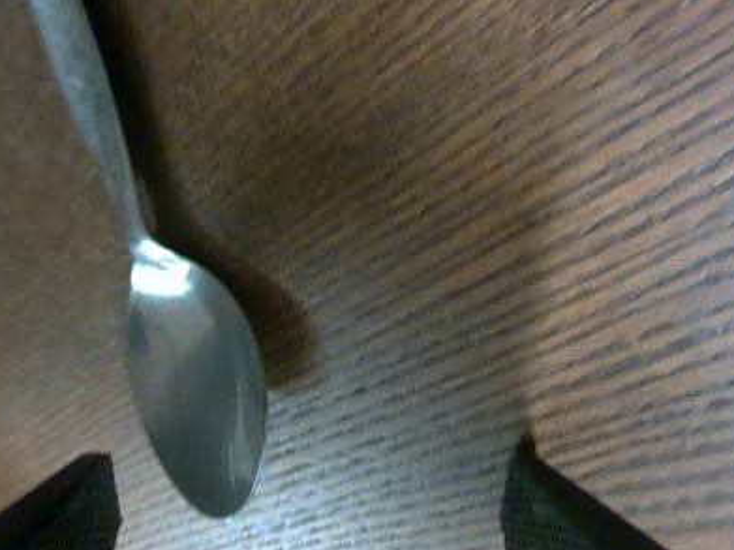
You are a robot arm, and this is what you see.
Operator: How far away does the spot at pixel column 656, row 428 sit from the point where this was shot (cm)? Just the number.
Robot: 9.0
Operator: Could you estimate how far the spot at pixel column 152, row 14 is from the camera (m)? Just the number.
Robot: 0.085
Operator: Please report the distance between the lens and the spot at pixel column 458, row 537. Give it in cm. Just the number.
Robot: 10.8
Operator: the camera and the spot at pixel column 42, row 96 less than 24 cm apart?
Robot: yes
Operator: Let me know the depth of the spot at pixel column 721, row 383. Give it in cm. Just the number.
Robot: 8.5
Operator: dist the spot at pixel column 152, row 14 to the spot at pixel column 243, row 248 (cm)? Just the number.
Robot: 3.8
